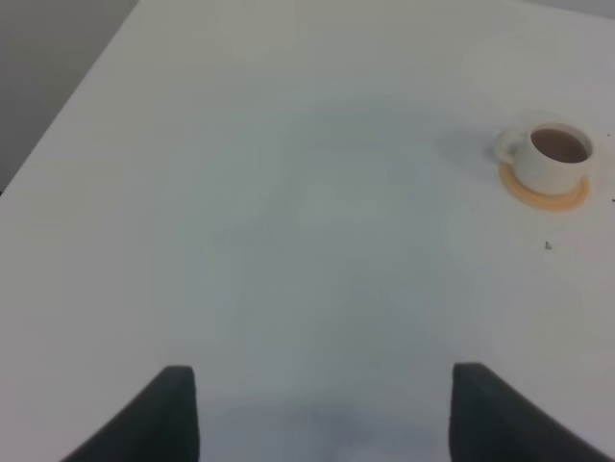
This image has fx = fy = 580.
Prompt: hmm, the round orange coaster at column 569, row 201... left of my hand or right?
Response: The answer is right.

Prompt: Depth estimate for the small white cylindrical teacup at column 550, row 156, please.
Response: 48 centimeters from the camera.

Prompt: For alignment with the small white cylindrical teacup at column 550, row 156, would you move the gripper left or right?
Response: The answer is right.

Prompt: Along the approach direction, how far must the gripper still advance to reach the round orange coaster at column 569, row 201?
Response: That'd be 35 centimeters.

